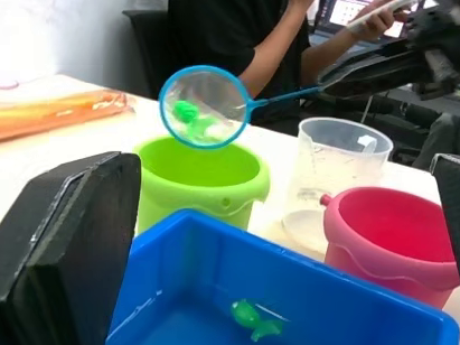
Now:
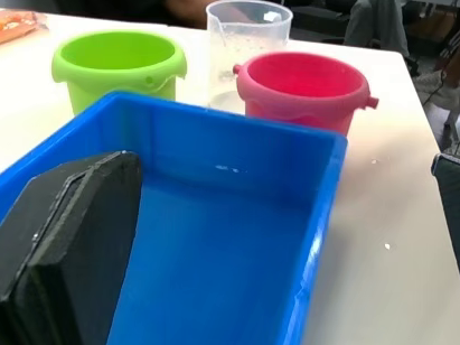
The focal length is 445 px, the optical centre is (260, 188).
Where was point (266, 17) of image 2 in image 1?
[361, 140]
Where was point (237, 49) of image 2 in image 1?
[327, 175]
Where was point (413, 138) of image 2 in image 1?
out of view
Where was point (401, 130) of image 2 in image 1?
out of view
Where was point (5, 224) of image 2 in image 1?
on the gripper
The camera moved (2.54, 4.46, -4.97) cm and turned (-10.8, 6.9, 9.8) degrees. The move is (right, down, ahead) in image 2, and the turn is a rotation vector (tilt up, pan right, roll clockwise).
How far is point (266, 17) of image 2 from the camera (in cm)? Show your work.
Same point in image 1: (361, 140)
Lens distortion: small
Corrected for the turn = (361, 140) rotated by (10.8, -6.9, -9.8) degrees = (292, 42)
Parallax in x = 292 − 266 = 26 px
Pixels from centre = 292 − 260 = 32 px
Depth = (focal length × move right − pixels from centre × move ahead) ÷ parallax = (445 × 2.54 − 32 × (-4.97)) ÷ 26 = (1130.3 − (-159.04)) ÷ 26 = 1289.34 ÷ 26 = 49.6 cm
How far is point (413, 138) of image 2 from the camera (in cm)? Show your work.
Same point in image 1: out of view, so can't triangulate
Estimated depth ≈ 49.7 cm
